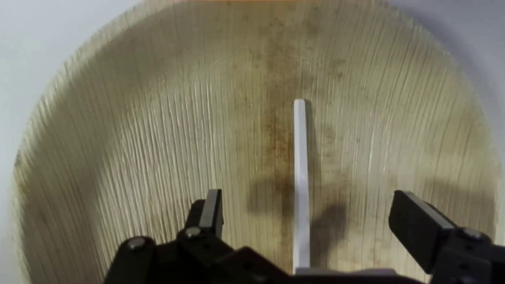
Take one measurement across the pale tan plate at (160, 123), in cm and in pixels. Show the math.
Real span ~ 22.8 cm
Edges: (14, 175), (482, 115)
Span in the image = sqrt((482 - 14)**2 + (175 - 115)**2) = 472 px
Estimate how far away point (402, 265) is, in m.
0.187
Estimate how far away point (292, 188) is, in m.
0.178
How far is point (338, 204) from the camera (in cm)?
18.2
